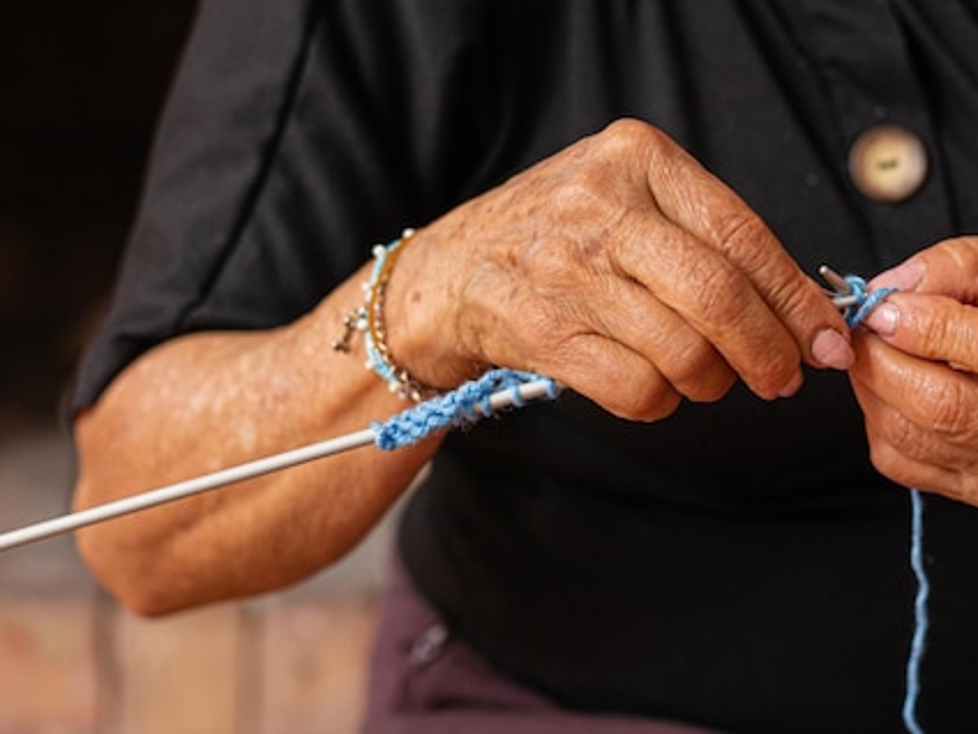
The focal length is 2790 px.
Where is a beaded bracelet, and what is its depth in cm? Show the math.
Position in the image: (377, 328)
Endpoints: (374, 248), (393, 393)
Span in the image = √((393 - 374)² + (393 - 248)²) = 146 px
Real span ≈ 4.8 cm
Distance = focal length · real span / span in the image = 2790 · 4.8 / 146 = 91.7 cm
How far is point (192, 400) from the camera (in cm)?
95.9
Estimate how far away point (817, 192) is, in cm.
98.8
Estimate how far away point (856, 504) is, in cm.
101.9
